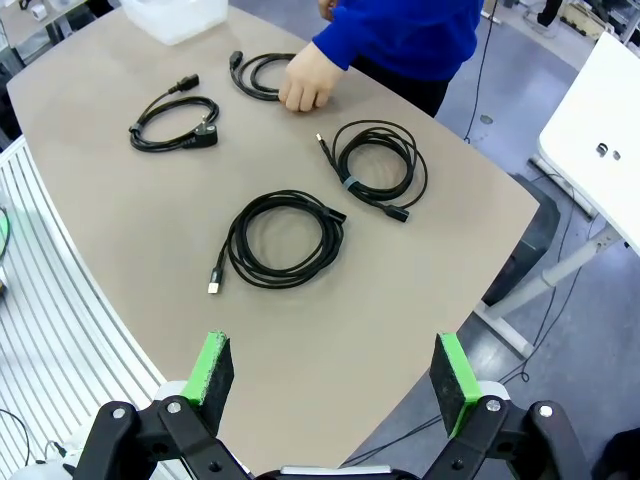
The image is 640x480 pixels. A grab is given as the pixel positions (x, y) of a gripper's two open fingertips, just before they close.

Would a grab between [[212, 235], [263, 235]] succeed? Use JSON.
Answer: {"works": true}

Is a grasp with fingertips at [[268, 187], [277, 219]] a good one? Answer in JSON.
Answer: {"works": true}

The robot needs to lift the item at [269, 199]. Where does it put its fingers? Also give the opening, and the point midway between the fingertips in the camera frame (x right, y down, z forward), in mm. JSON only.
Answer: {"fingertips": [[259, 188], [265, 225]], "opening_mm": 62, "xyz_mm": [-84, -58, 507]}

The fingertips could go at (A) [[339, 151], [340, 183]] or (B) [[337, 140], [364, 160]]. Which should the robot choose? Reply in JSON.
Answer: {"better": "B", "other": "finger_hits_object"}

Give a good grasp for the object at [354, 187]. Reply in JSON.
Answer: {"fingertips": [[320, 172], [358, 162]]}

